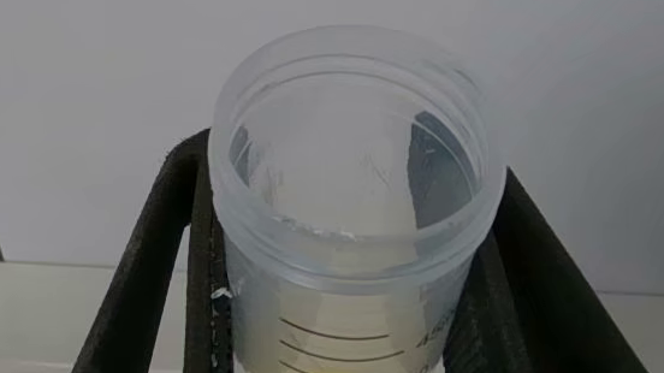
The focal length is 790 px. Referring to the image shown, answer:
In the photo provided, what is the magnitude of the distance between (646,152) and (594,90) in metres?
0.043

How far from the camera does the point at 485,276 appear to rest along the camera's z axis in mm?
96

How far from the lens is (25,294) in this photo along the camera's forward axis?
351mm

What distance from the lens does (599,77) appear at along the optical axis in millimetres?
297

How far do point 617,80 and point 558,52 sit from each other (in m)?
0.028

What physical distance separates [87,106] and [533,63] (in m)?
0.169

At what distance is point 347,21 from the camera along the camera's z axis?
10.82 inches

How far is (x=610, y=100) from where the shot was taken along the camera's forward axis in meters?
0.305

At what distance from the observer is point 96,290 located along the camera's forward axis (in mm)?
357

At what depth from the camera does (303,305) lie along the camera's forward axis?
9.4 cm

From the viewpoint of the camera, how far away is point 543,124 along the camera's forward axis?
12.32 inches

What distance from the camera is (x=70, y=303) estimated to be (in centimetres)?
34.9

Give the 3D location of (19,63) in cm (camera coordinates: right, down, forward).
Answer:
(-11.7, -4.6, 28.3)

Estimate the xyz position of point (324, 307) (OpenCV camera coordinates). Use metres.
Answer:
(-0.001, 0.014, 0.093)

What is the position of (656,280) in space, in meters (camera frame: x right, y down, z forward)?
(0.152, 0.045, 0.385)
